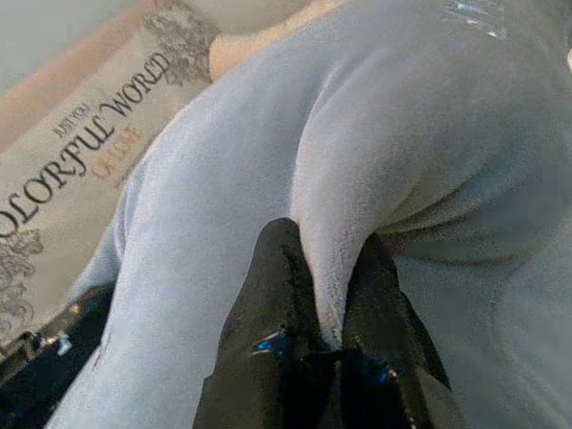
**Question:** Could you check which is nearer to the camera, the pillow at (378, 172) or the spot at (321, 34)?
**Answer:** the pillow at (378, 172)

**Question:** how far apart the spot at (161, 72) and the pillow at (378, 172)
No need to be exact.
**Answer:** 1043 mm

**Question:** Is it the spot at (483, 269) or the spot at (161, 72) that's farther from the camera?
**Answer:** the spot at (161, 72)

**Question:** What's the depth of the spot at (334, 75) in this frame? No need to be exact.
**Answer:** 112 mm

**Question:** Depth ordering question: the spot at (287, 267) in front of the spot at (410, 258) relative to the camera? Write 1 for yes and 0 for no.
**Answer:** 1

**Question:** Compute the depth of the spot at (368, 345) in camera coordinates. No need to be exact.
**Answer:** 59 mm

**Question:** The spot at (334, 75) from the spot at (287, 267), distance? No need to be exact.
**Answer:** 68 mm

